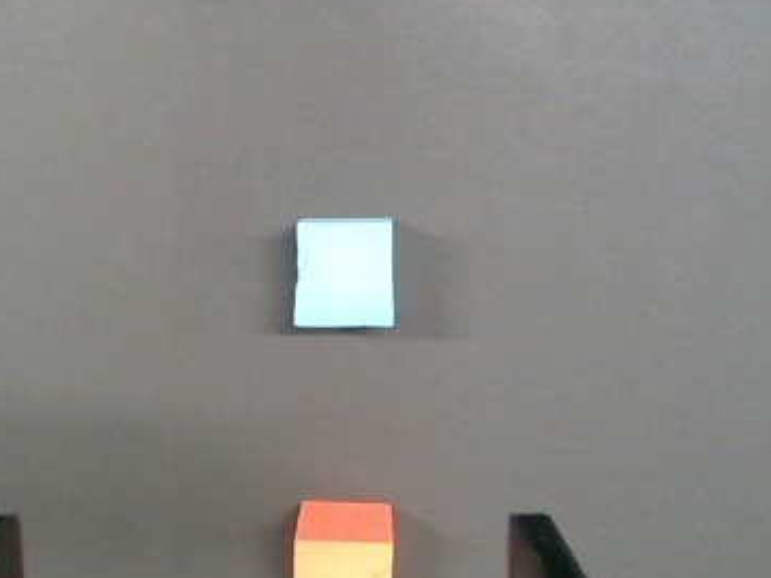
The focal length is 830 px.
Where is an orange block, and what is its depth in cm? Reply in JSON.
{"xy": [345, 570], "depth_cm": 50.4}
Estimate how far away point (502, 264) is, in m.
0.54
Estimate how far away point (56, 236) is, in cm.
55.6
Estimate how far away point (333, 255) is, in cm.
48.9
